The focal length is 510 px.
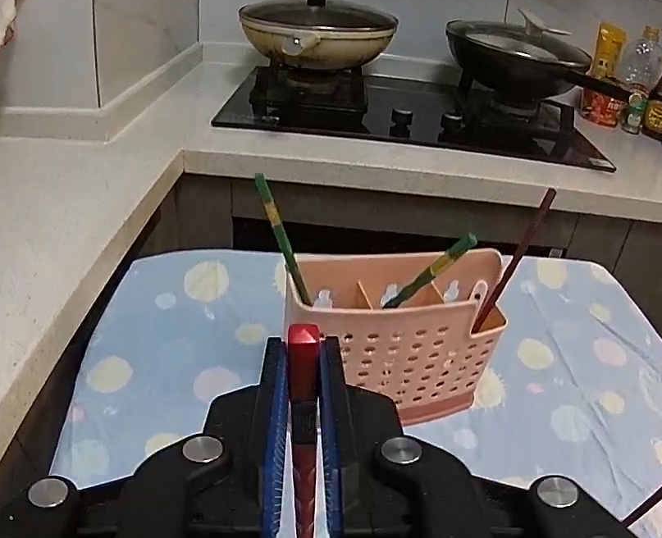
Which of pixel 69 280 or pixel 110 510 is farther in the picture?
pixel 69 280

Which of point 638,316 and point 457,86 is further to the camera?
point 457,86

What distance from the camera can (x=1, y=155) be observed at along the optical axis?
2.214ft

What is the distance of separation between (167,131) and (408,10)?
70.7 centimetres

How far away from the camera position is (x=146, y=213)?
2.061 feet

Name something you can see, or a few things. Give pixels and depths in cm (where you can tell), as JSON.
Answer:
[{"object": "cloth-covered table", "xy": [614, 369], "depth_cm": 51.5}, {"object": "red chopstick", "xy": [306, 508]}, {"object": "pink perforated basket", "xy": [417, 361], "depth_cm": 39.3}, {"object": "hob", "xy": [408, 115], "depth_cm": 85.1}]

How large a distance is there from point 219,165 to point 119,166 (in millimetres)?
156

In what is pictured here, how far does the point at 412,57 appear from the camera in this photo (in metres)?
1.199

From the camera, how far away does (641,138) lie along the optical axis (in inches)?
41.89

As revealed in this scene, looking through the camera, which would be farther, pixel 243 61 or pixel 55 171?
pixel 243 61

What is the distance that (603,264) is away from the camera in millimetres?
854

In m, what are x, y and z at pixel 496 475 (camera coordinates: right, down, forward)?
(0.146, 0.183, 0.402)

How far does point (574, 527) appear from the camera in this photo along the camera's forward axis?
5.7 centimetres

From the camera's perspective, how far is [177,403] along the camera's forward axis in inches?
16.88

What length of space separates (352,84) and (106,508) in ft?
3.431

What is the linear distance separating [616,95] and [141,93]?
828 millimetres

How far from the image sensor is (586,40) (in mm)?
1129

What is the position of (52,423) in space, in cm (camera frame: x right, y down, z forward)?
(-27.6, 16.2, 43.6)
